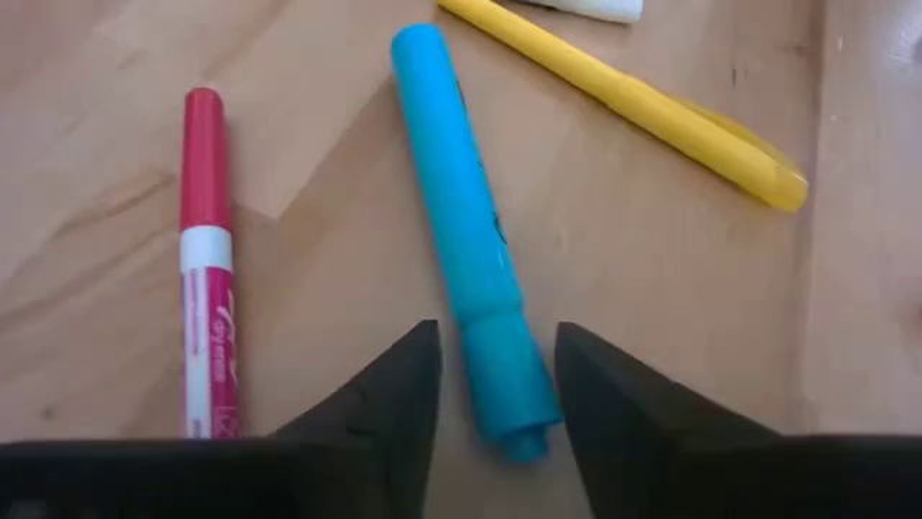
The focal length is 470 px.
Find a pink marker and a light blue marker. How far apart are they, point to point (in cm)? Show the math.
Pink marker: at (206, 261), depth ≈ 10.0 cm
Light blue marker: at (513, 398), depth ≈ 9.0 cm
Gap in the image plane ≈ 7.0 cm
Depth gap = 10.0 - 9.0 = 1.0 cm
Total distance = √(gap in the image plane² + depth gap²) = √(7.0² + 1.0²) = 7.1 cm
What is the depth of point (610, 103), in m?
0.143
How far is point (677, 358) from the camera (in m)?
0.110
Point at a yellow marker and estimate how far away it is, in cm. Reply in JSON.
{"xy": [706, 136], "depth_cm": 13.5}
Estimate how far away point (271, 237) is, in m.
0.114
